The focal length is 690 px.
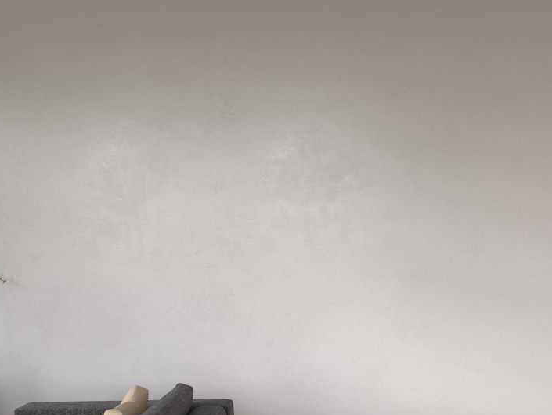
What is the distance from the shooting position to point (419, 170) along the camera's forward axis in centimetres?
483

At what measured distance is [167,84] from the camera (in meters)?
5.02

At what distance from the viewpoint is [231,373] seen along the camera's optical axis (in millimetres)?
4859

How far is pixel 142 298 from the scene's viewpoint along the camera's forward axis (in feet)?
16.2

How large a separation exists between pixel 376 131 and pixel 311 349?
158cm

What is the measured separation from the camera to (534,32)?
482 centimetres

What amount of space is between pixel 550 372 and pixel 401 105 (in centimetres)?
208

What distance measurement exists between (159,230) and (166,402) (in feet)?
6.17

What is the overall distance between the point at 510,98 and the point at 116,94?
2763 millimetres

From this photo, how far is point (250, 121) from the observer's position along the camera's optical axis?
16.3 ft

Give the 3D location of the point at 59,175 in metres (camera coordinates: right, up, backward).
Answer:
(-1.57, 0.23, -5.05)

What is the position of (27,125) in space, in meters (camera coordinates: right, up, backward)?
(-1.81, 0.59, -5.10)

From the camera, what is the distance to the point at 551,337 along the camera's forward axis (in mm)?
4686

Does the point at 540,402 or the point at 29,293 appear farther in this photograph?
the point at 29,293

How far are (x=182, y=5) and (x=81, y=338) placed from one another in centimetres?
250

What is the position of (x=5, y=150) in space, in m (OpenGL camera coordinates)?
(-1.99, 0.42, -5.10)

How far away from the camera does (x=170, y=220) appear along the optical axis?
496cm

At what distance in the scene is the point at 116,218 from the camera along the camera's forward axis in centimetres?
500

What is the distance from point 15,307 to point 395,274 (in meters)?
2.76

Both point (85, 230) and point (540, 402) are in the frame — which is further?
point (85, 230)
